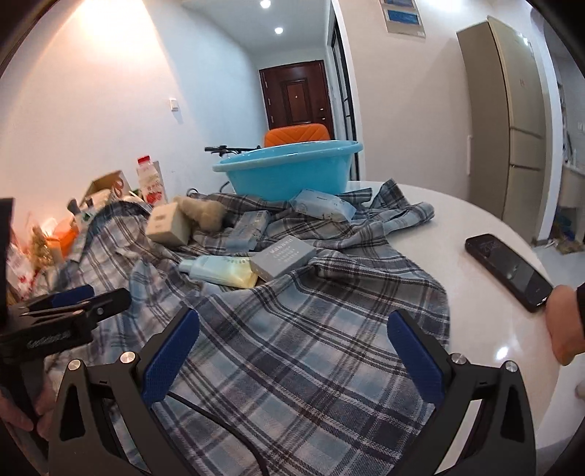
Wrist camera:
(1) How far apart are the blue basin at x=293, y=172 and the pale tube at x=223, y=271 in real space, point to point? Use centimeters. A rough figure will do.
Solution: 18 cm
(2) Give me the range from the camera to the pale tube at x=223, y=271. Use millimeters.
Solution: 259 mm
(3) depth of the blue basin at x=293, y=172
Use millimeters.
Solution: 331 mm
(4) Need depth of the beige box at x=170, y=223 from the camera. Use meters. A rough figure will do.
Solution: 0.32 m
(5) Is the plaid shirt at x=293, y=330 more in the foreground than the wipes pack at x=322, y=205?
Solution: Yes
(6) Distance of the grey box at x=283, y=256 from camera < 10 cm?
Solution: No
